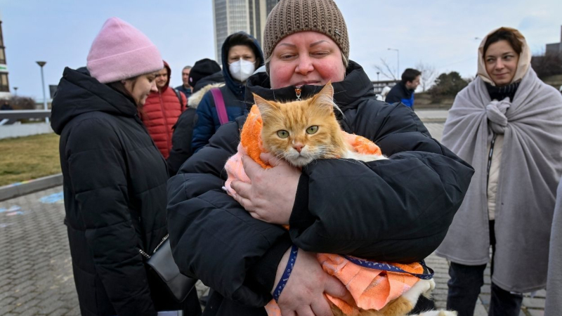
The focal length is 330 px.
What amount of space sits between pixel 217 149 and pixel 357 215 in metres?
0.91

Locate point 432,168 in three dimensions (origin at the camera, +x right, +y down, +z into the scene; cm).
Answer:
(60, 4, 131)

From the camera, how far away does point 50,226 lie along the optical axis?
723 centimetres

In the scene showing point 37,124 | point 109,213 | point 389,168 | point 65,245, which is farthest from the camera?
point 37,124

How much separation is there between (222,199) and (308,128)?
53 centimetres

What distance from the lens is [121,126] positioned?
102 inches

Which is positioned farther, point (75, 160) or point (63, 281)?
point (63, 281)

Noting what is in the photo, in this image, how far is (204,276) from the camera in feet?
4.09

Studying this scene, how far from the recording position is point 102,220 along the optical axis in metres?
2.25

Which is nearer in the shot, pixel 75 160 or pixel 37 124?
pixel 75 160

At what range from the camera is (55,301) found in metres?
4.47

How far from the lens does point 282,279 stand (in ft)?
4.09

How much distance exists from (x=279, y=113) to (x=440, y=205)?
31.8 inches

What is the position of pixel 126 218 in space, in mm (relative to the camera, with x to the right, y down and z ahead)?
(-1097, 432, 2357)

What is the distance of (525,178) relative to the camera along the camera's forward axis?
126 inches

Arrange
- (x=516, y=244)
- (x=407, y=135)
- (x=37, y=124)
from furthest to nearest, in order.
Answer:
(x=37, y=124) > (x=516, y=244) > (x=407, y=135)

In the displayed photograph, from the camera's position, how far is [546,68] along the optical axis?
36.0 meters

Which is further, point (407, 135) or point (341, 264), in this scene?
point (407, 135)

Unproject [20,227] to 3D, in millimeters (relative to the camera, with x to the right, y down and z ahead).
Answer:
(-5632, 1508, 7148)

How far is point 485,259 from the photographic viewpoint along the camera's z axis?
334cm

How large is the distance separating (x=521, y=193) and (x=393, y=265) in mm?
2673

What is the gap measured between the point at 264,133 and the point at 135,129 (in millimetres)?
1651

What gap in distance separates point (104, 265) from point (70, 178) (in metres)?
0.66
